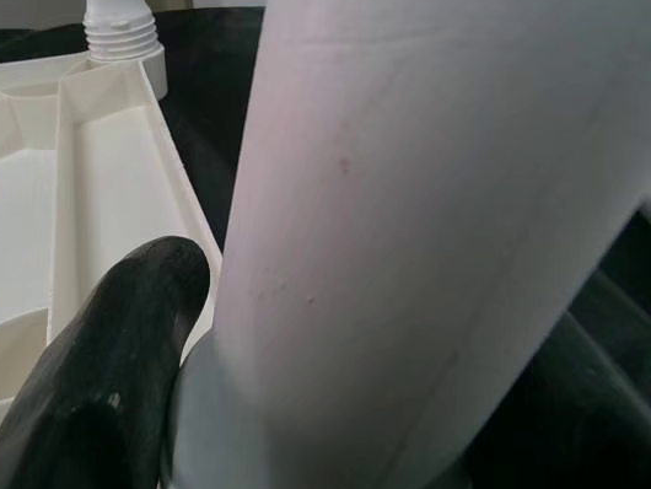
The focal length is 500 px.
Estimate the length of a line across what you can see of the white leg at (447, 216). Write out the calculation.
True span ~ 4.4 cm
Edges: (238, 170), (603, 251)
Span in the image = sqrt((603 - 238)**2 + (251 - 170)**2) = 374 px
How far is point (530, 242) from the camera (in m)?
0.054
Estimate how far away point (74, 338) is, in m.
0.062
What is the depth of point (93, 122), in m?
0.340
